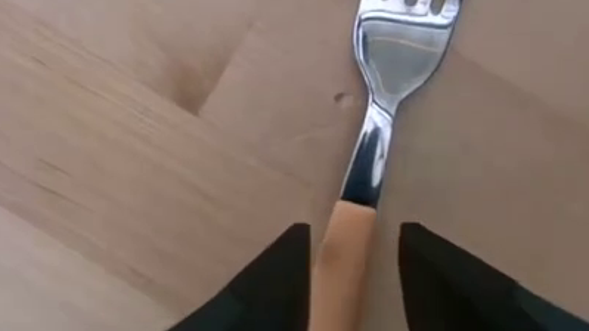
My fingers reach the small fork located at [380, 87] once I move one centimetre right, three centimetres up and two centimetres forward.
